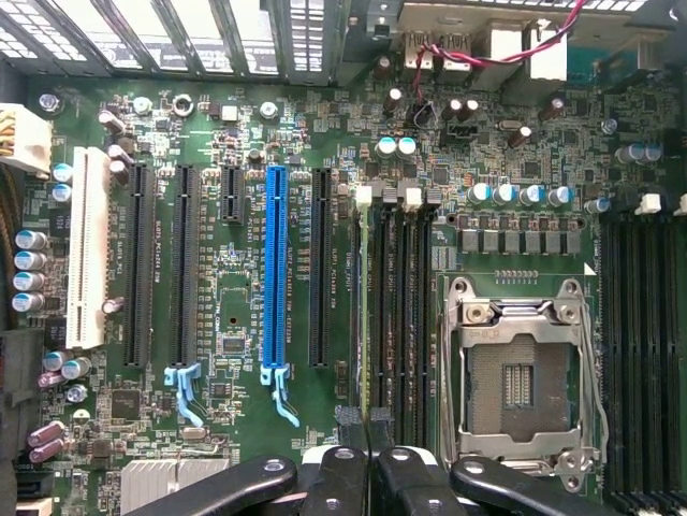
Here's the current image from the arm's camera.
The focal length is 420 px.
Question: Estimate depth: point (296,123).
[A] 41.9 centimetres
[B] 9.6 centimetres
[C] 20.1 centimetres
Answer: C

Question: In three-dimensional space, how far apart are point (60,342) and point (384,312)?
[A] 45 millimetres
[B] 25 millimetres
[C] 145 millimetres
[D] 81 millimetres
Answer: C

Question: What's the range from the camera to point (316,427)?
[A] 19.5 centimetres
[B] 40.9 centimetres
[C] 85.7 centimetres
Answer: A

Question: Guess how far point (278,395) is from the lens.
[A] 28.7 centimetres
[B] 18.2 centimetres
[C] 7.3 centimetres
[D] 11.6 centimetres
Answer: B

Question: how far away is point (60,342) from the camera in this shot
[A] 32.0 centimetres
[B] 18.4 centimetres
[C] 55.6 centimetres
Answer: B

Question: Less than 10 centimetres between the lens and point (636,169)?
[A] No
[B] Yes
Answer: A

